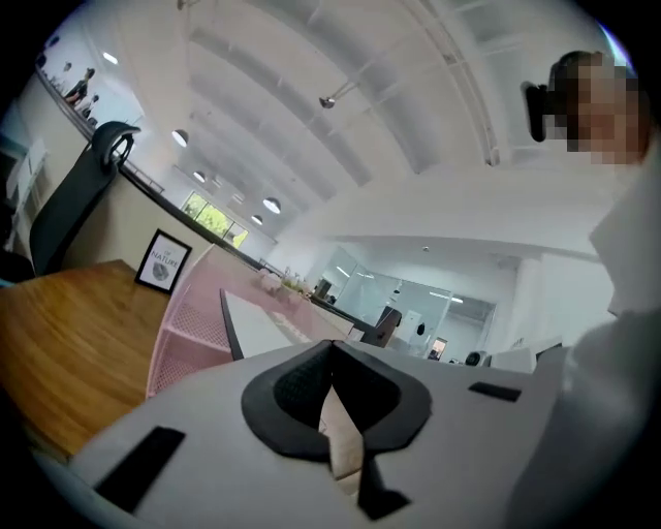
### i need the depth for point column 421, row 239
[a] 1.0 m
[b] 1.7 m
b

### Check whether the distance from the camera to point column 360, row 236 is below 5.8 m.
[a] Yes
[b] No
a

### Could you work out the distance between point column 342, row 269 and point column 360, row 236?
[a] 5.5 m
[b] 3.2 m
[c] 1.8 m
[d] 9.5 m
c

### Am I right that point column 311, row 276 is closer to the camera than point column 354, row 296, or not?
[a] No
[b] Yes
b

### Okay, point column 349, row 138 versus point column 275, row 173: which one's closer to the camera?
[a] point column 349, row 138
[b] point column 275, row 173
a

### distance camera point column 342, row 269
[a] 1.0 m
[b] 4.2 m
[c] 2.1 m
b

